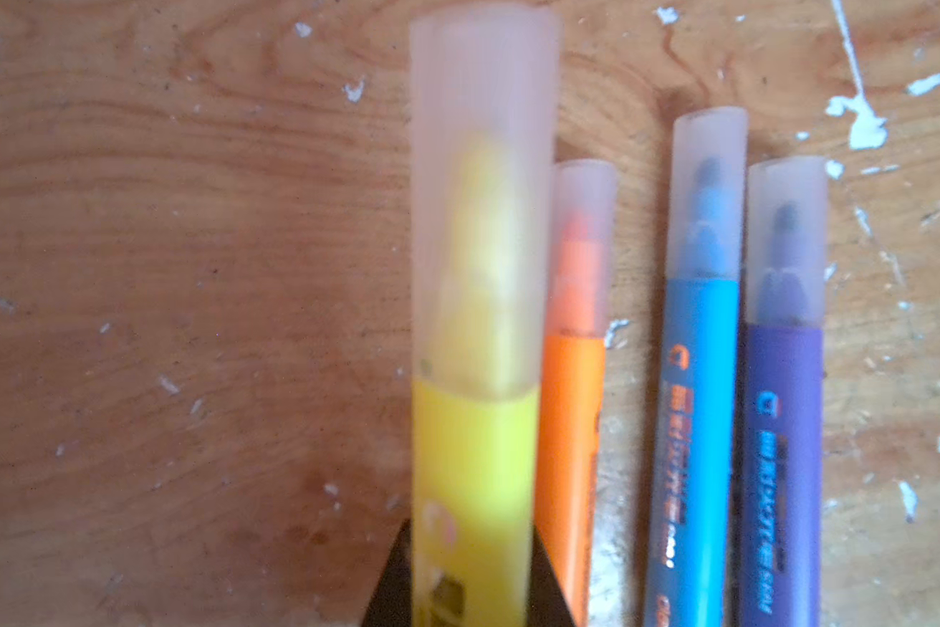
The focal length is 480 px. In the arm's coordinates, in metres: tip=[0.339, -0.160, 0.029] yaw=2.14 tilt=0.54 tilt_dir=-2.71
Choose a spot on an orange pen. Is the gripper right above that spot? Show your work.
Orange pen: pixel (572, 422)
Where the gripper would land: (453, 547)
Error right in the picture ≈ 0.026 m
Error up in the picture ≈ 0.022 m
Picture right, in the arm's axes = (cos(yaw), sin(yaw)) = (cos(2.14), sin(2.14)) = (-0.539, 0.842)
Picture up, in the arm's axes = (-sin(yaw), cos(yaw)) = (-0.842, -0.539)
Move = error right · picture right + error up · picture up = 0.026 · (-0.539, 0.842) + 0.022 · (-0.842, -0.539) = (-0.033, 0.010) m
Target = tip + move = (0.339, -0.160) + (-0.033, 0.010) = (0.306, -0.150) m
Length of the move = √((-0.033)² + 0.010²) = 0.034 m
Lined up (within 0.02 m)? 0.034 ≥ 0.02, so no
